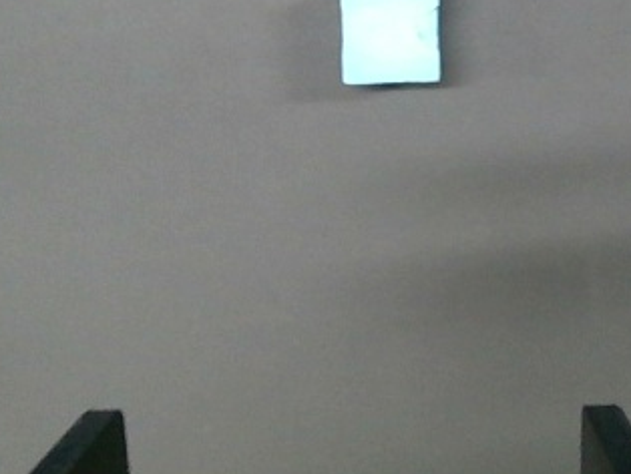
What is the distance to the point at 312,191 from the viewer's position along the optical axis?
54.9 centimetres

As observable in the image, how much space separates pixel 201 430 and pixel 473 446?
20.5cm

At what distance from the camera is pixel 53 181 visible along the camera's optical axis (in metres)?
0.566

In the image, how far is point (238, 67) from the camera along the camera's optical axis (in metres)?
0.528

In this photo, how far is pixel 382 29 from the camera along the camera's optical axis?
1.515ft

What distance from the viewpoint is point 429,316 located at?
0.568m

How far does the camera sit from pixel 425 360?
579mm

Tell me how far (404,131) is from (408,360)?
17.1 centimetres

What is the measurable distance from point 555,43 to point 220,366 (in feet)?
1.099

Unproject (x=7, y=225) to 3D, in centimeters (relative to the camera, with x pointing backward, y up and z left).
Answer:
(-57.9, 1.0, 21.6)

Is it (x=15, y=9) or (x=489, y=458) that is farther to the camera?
(x=489, y=458)

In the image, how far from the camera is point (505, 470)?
0.601 m

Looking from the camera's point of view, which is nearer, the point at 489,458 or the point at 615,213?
the point at 615,213

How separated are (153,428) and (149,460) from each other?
0.028 m

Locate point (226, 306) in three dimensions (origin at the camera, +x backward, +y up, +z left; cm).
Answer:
(-58.2, -4.9, 6.3)

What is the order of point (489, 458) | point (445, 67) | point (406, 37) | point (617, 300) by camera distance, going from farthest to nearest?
point (489, 458) → point (617, 300) → point (445, 67) → point (406, 37)

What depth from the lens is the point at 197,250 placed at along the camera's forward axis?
57.1 centimetres

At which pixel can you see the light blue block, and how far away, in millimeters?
(390,33), 462 millimeters
